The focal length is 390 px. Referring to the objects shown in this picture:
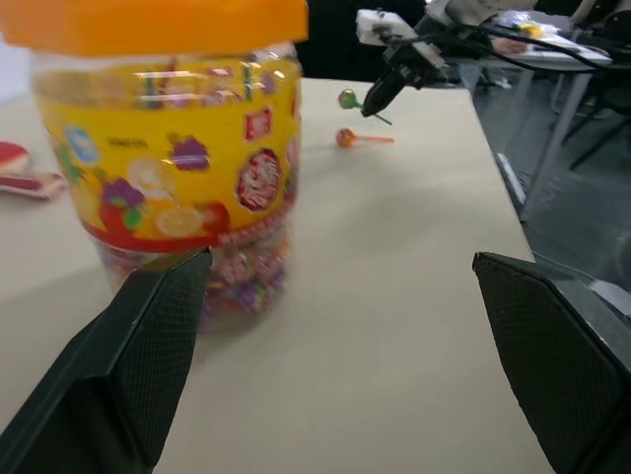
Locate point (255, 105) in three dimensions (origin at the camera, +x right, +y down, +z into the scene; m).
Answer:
(-0.027, -0.061, 0.177)

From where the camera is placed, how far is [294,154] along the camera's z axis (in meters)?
0.219

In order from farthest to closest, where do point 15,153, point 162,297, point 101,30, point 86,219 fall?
point 15,153 > point 86,219 > point 101,30 > point 162,297

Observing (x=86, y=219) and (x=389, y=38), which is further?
(x=389, y=38)

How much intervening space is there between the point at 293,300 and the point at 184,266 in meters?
0.213

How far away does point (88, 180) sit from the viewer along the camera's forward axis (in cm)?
18.3

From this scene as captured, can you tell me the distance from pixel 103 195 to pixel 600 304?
0.641 feet

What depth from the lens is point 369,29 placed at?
0.449 metres

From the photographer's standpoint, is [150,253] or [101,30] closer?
[101,30]

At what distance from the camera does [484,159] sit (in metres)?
0.499

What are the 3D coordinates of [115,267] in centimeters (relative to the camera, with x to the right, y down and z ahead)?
(-11.4, 1.6, 22.2)

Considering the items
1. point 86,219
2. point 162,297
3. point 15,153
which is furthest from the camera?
point 15,153

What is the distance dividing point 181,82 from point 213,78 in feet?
0.042

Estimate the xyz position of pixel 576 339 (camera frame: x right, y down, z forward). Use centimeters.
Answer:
(4.3, 1.6, 6.3)

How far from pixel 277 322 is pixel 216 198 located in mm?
119

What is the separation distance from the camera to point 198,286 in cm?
9.2

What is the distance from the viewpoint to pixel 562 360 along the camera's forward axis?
0.066m

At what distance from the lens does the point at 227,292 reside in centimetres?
23.6

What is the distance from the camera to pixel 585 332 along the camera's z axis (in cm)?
6.2

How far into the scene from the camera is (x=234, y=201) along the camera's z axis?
0.198m

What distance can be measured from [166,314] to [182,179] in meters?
0.123

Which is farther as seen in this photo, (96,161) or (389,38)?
(389,38)

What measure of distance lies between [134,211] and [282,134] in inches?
3.23
